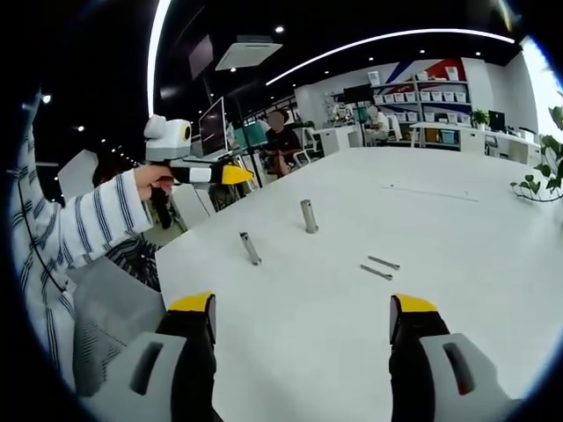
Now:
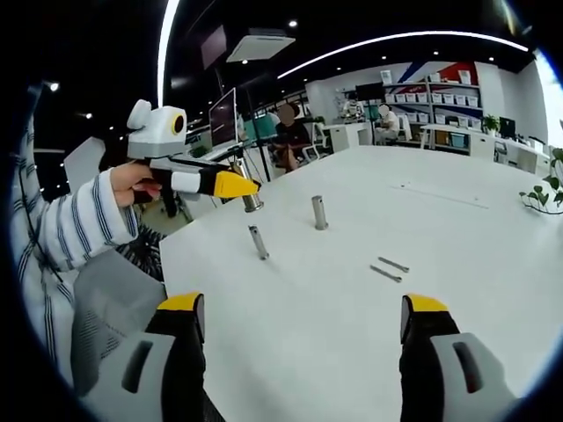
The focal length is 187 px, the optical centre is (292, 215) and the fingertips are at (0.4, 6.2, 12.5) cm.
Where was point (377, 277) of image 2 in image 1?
[367, 276]
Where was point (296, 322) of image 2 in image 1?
[288, 323]
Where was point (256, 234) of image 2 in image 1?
[247, 240]
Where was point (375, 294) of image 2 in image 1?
[365, 294]
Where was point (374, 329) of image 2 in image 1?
[365, 328]
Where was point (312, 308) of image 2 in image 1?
[304, 309]
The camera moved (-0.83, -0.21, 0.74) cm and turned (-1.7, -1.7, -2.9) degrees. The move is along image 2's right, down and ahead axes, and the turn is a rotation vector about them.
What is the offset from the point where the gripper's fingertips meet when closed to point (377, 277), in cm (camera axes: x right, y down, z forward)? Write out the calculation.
In image 1: (367, 276)
Lens distortion: too large to triangulate
Estimated depth ≈ 22.2 cm
Right of the camera ≈ 11.3 cm
Down from the camera ≈ 8.4 cm
Offset = (right, down, depth) - fingertips = (11.3, 8.4, 22.2) - (0.4, 6.2, 12.5) = (10.9, 2.2, 9.7) cm
Would closing now pinch that exact spot? no
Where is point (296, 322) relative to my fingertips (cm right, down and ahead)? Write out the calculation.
In image 1: (288, 323)
Lens distortion: too large to triangulate
Estimated depth ≈ 19.4 cm
Right of the camera ≈ 0.4 cm
Down from the camera ≈ 12.6 cm
Offset = (right, down, depth) - fingertips = (0.4, 12.6, 19.4) - (0.4, 6.2, 12.5) = (0.0, 6.4, 6.9) cm
Would closing now pinch that exact spot? no
